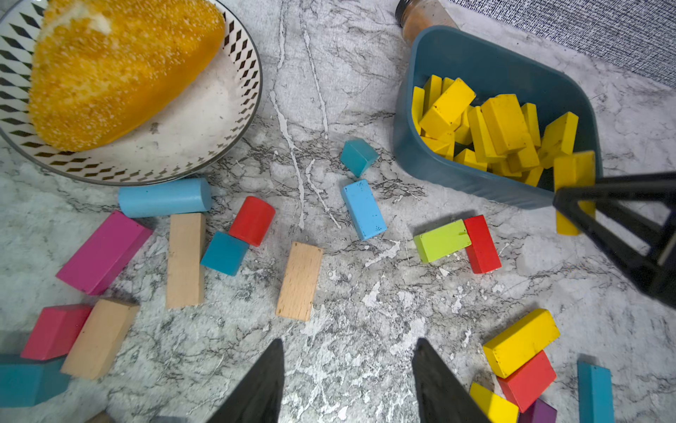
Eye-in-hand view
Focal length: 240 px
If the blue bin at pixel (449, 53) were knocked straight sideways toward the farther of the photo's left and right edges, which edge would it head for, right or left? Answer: left
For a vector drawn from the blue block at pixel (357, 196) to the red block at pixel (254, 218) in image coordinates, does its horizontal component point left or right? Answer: left
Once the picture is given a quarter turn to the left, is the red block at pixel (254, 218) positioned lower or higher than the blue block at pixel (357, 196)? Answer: lower
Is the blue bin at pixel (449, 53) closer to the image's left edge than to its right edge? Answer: no
